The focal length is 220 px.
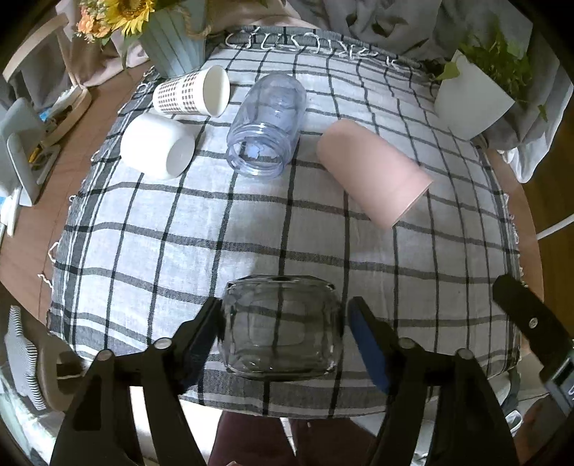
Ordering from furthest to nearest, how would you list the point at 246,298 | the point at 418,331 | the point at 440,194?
the point at 440,194, the point at 418,331, the point at 246,298

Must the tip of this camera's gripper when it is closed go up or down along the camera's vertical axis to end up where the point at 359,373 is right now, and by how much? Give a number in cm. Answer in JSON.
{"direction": "down", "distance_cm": 8.4}

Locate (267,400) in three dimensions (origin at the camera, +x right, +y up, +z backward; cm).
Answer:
(-1.5, -13.8, -15.9)

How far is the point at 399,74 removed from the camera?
325mm

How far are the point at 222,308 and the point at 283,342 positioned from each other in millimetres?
33

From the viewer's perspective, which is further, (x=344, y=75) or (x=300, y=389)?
(x=344, y=75)

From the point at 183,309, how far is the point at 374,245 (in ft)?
0.631

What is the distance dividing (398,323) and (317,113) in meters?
0.275

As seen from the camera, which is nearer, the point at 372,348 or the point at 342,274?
the point at 372,348

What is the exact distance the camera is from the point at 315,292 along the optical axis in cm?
10.3

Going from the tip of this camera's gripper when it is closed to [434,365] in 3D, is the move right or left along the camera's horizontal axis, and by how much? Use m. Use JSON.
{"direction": "right", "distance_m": 0.055}

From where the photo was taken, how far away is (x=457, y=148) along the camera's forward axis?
27.3cm

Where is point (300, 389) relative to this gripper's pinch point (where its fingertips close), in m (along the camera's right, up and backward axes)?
(0.015, -0.094, -0.033)

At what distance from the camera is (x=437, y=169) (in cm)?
25.0

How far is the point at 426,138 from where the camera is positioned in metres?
0.269

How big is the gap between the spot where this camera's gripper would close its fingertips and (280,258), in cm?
7.2

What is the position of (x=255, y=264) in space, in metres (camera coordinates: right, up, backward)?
(-0.025, -0.018, -0.196)

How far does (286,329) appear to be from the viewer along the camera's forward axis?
0.095 metres

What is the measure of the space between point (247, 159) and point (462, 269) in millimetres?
285

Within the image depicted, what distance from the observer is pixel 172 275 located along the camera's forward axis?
7.39 inches

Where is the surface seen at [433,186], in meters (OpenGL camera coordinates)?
(0.200, 0.077, -0.239)

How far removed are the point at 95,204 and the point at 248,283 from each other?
255 millimetres

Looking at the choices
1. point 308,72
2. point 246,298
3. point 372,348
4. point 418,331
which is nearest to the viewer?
point 372,348

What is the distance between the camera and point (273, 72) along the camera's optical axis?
0.955ft

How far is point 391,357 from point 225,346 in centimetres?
7.3

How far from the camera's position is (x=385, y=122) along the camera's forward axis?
269 mm

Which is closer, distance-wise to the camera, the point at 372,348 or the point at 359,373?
the point at 372,348
